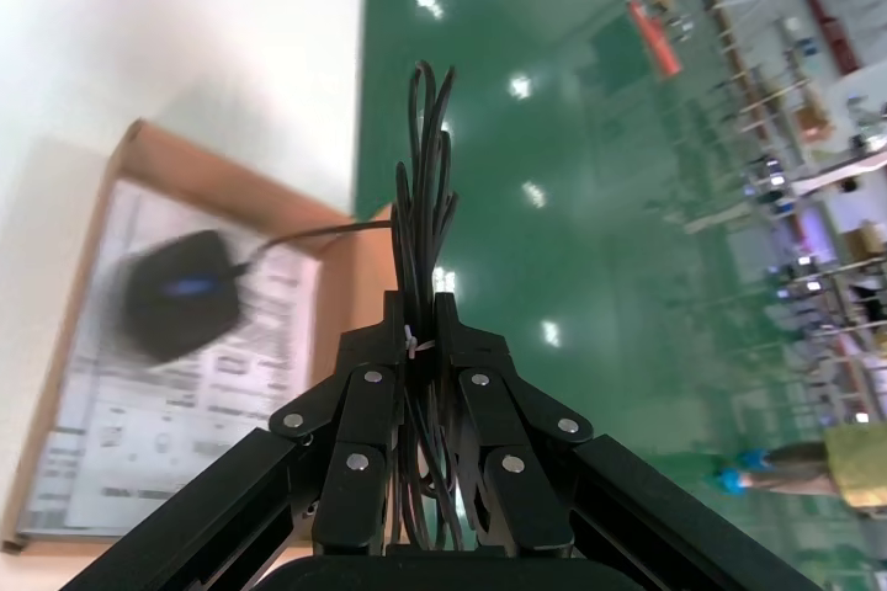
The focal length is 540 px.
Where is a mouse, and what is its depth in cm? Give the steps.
Location: (180, 302)
Opposite edges: (121, 321), (237, 274)
Apparent size = √((237 - 121)² + (321 - 274)²) = 125 px
True size ≈ 8.2 cm
Depth = focal length · true size / apparent size = 540 · 8.2 / 125 = 35.4 cm
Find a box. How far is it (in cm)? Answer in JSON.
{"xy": [155, 160], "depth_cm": 34.0}
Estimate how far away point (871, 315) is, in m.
3.66
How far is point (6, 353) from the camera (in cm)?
28.9
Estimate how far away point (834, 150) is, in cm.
413.0
